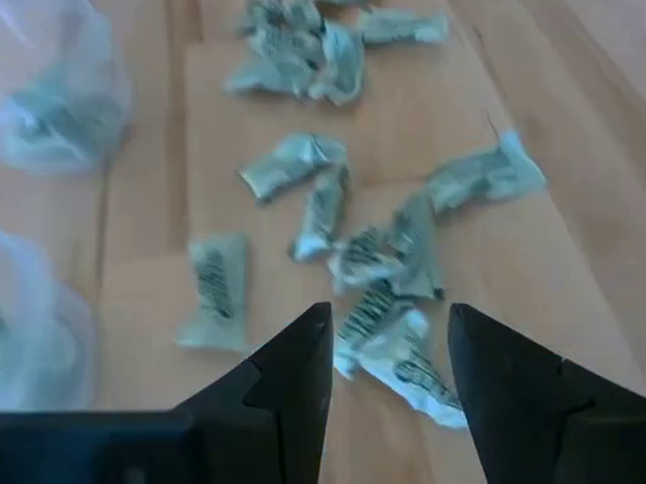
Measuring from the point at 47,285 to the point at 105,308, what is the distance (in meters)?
0.049

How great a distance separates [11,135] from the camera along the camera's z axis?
0.813ft

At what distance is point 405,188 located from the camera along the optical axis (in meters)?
0.215

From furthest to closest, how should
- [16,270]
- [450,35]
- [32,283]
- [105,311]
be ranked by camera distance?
[450,35], [105,311], [16,270], [32,283]

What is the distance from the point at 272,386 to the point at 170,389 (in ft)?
0.447

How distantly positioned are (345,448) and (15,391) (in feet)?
0.363

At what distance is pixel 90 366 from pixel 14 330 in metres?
0.037

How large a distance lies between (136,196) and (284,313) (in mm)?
107

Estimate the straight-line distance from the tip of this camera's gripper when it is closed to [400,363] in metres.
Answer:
0.058

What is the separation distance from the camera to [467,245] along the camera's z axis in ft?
0.643

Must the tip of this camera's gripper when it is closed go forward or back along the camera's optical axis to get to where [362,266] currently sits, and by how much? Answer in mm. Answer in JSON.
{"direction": "forward", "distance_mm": 68}

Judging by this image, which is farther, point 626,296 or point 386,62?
point 386,62

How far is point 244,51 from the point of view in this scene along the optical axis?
282 millimetres

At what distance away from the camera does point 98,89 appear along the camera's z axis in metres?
0.231

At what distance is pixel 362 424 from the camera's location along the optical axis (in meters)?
0.166

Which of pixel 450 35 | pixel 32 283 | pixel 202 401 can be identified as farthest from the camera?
pixel 450 35

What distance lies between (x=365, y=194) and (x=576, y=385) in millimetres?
162

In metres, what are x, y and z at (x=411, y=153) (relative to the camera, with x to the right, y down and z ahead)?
(0.046, -0.046, 0.226)

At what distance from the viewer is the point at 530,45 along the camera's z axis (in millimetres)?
253

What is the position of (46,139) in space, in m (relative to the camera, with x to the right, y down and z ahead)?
(-0.151, -0.056, 0.248)

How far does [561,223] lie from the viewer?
0.639ft

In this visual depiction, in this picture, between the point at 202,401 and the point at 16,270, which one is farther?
the point at 16,270

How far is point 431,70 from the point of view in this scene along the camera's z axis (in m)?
0.253

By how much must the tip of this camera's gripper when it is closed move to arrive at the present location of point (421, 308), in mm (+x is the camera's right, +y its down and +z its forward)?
(25, 8, 75)

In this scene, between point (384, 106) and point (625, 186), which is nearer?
point (625, 186)

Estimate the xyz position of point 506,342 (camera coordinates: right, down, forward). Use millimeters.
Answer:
(35, 19, 80)

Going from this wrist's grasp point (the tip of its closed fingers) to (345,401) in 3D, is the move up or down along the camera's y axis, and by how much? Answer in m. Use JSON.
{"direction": "down", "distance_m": 0.043}
